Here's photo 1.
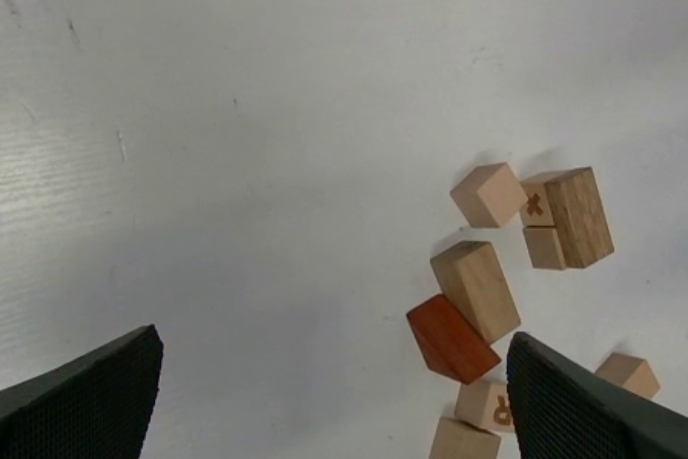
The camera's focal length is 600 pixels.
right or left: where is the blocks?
Right
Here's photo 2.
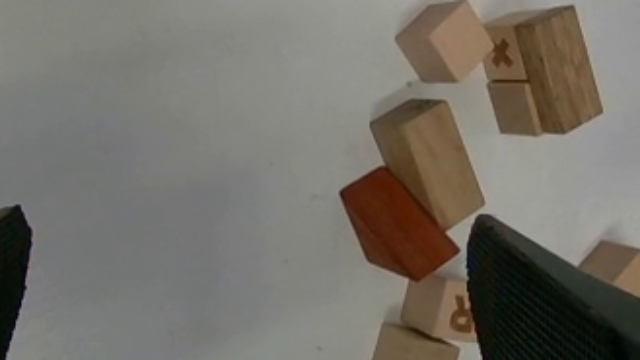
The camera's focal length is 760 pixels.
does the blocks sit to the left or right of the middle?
Right
